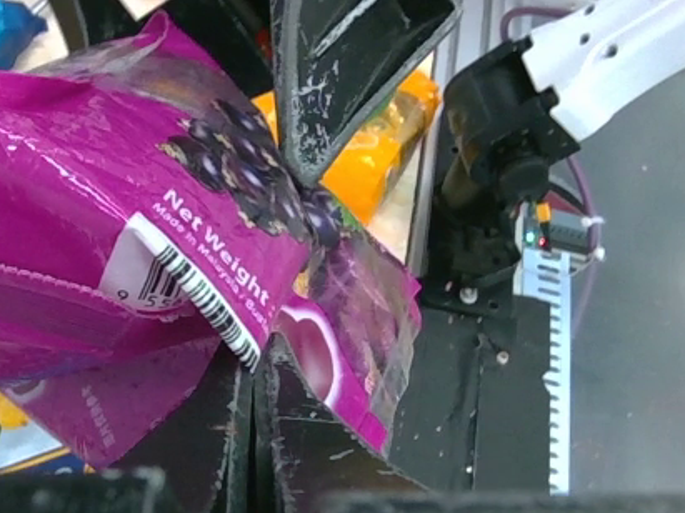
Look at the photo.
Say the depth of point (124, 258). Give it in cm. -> roughly 11.1 cm
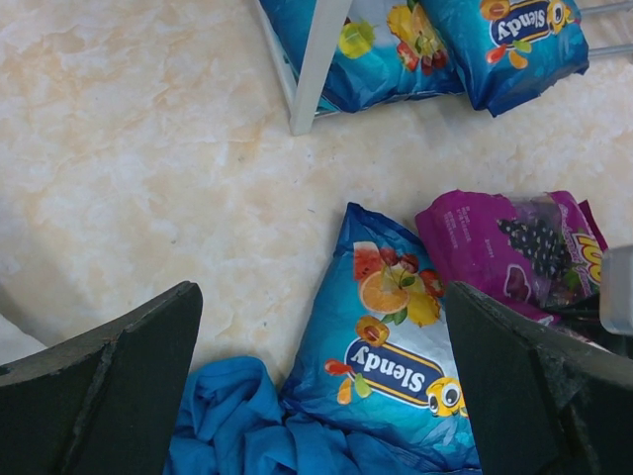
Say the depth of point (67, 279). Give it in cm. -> roughly 36.2 cm
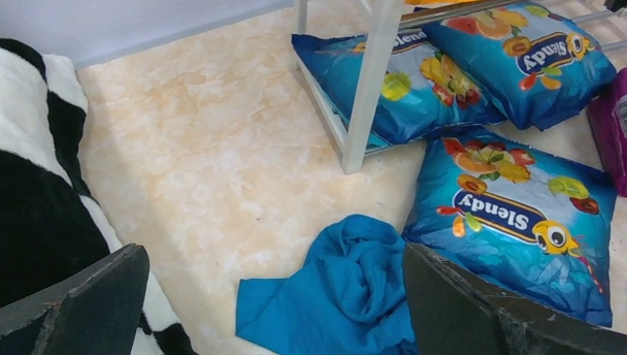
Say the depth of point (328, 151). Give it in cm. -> roughly 51.3 cm
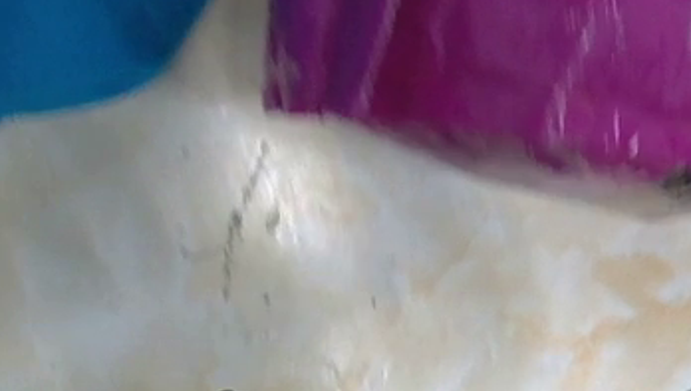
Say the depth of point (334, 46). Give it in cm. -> roughly 12.3 cm
